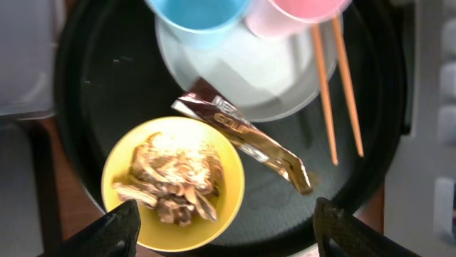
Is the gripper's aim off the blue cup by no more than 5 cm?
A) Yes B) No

B

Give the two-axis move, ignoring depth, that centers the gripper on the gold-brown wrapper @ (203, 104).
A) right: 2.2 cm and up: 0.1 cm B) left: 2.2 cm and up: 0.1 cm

B

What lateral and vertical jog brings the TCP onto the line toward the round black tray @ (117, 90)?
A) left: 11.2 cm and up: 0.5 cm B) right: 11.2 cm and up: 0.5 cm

A

